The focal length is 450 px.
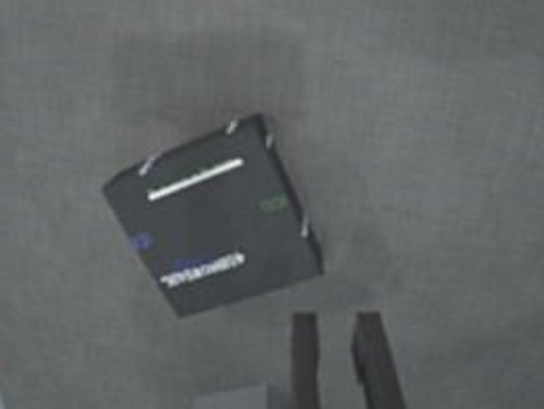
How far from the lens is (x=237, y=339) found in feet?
0.784

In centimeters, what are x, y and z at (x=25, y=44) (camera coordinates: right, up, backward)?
(-11.5, 7.2, -17.8)

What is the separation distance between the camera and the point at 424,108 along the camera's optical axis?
0.595 feet

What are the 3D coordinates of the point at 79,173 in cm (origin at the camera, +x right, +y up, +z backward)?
(-9.3, 1.4, -20.3)

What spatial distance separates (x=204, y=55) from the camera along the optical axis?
0.177m

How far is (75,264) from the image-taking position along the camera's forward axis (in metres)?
0.226

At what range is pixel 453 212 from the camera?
20.1 cm

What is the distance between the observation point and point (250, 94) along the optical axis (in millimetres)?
183

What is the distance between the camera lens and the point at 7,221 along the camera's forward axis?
0.218m

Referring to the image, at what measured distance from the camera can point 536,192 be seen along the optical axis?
194mm
